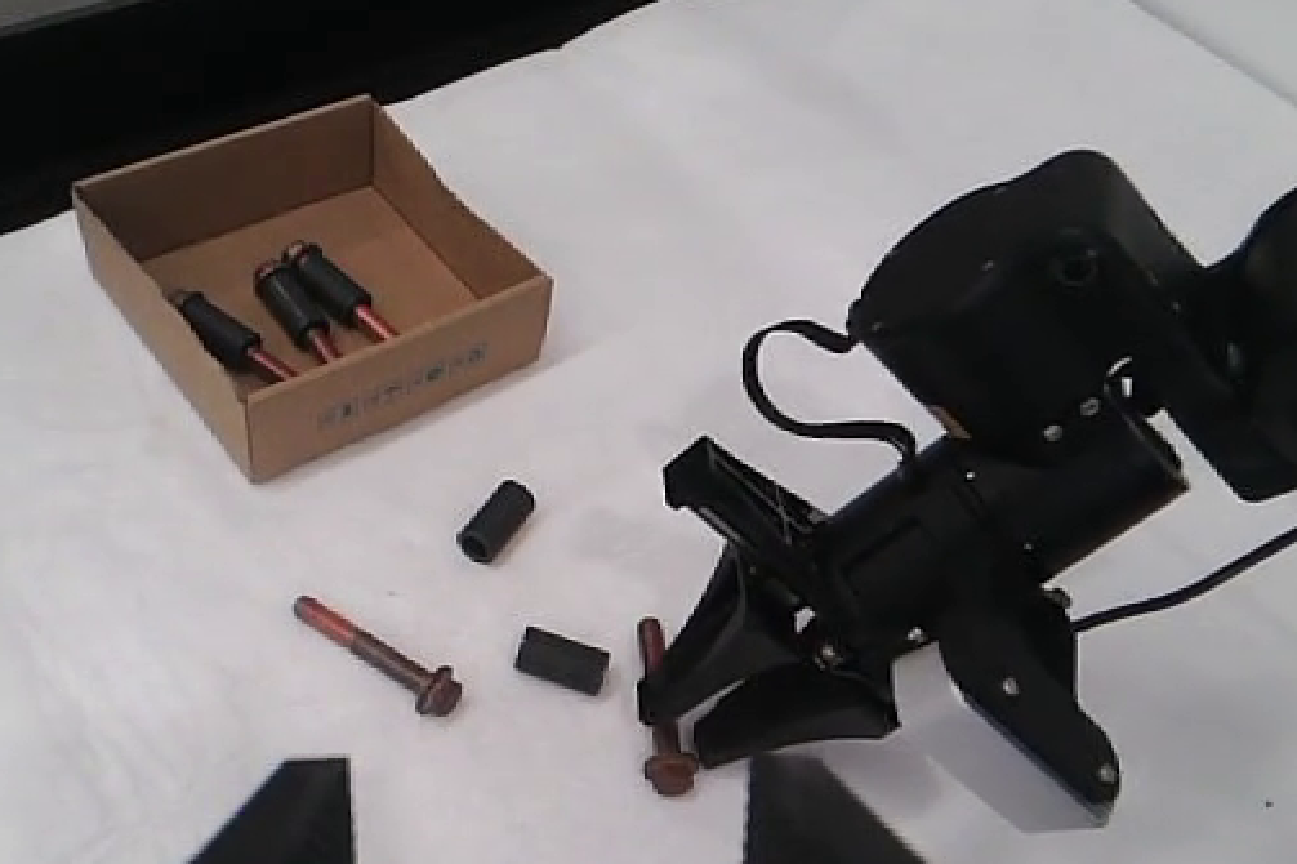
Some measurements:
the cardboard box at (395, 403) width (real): 6.3 inches
